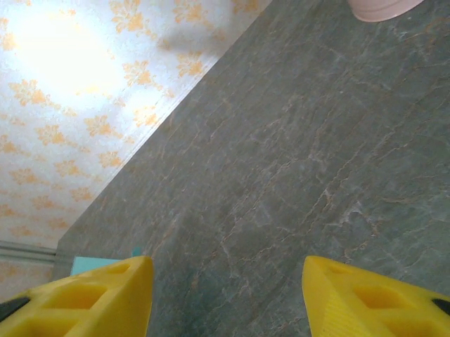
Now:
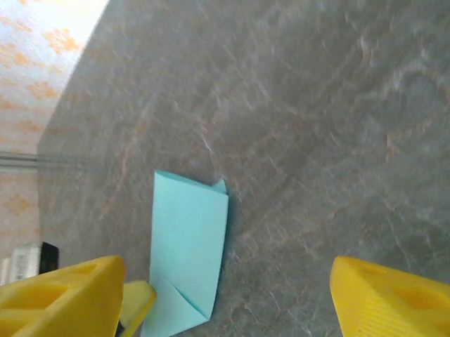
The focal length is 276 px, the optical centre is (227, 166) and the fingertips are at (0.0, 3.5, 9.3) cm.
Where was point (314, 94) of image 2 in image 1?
[300, 220]
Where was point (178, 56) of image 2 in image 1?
[206, 183]
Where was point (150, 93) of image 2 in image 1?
[181, 207]
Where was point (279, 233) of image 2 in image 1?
[279, 320]
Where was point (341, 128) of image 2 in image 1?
[318, 243]
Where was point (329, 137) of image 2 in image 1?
[310, 249]
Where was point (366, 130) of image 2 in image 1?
[332, 246]
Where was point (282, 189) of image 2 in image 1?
[280, 285]
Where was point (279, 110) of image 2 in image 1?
[278, 228]
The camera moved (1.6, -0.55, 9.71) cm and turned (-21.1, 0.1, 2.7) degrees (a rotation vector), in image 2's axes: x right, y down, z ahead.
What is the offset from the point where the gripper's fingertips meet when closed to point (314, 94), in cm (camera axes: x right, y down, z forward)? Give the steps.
Same point in image 1: (300, 220)
Lens distortion: small
Without the rotation = (300, 220) rotated by (21.1, -0.1, -2.7) degrees = (299, 114)
Parallax in y = 114 - 94 = 20 px
Pixels from centre = 114 - 166 = -52 px
Depth = (focal length × move down - pixels from centre × move ahead) / parallax = (276 × (-0.55) - (-52) × 9.71) / 20 = (-151.8 - (-504.92)) / 20 = 353.12 / 20 = 17.7 cm
Right of the camera = (x - centre x) × depth / focal length = (314 - 227) × 17.7 / 276 = 5.6 cm
Down from the camera = (y - centre y) × depth / focal length = (94 - 166) × 17.7 / 276 = -4.6 cm
From the fingertips = (right, down, depth) - fingertips = (5.6, -4.6, 17.7) - (0.0, 3.5, 9.3) = (5.6, -8.1, 8.4) cm
Between the fingers? no
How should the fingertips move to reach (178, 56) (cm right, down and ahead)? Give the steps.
Same point in image 1: (206, 183)
Lens distortion: small
Without the rotation = (206, 183) rotated by (21.1, -0.1, -2.7) degrees = (203, 80)
Parallax in x = 203 - 178 = 25 px
Pixels from centre = 203 - 227 = -24 px
Depth = (focal length × move right - pixels from centre × move ahead) / parallax = (276 × 1.6 - (-24) × 9.71) / 25 = (441.6 - (-233.04)) / 25 = 674.64 / 25 = 27.0 cm
Right of the camera = (x - centre x) × depth / focal length = (178 - 227) × 27.0 / 276 = -4.8 cm
Down from the camera = (y - centre y) × depth / focal length = (56 - 166) × 27.0 / 276 = -10.8 cm
From the fingertips = (right, down, depth) - fingertips = (-4.8, -10.8, 27.0) - (0.0, 3.5, 9.3) = (-4.8, -14.3, 17.7) cm
Between the fingers? no
